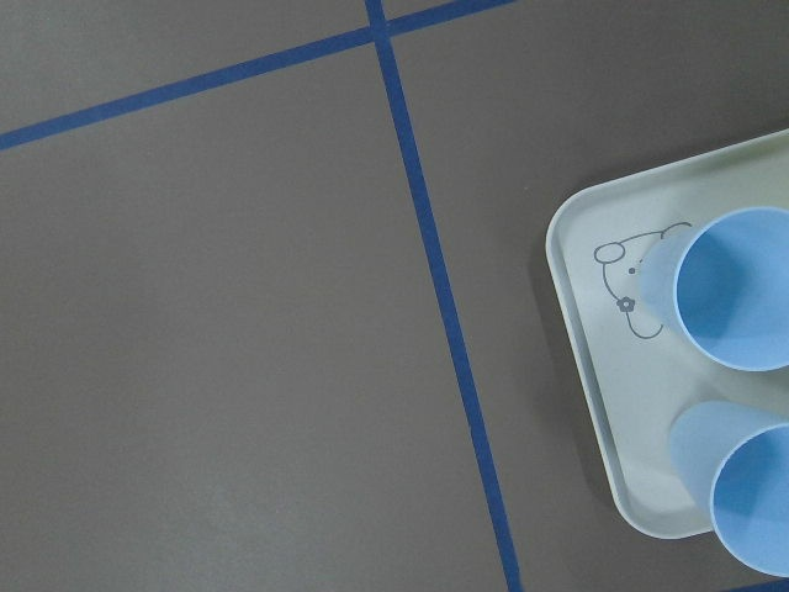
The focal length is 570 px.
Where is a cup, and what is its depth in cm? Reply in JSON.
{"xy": [730, 447], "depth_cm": 27.5}
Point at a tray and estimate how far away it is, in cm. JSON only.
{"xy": [642, 375], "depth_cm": 35.5}
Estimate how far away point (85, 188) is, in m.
0.37
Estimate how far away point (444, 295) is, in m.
0.36
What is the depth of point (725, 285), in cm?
33.8
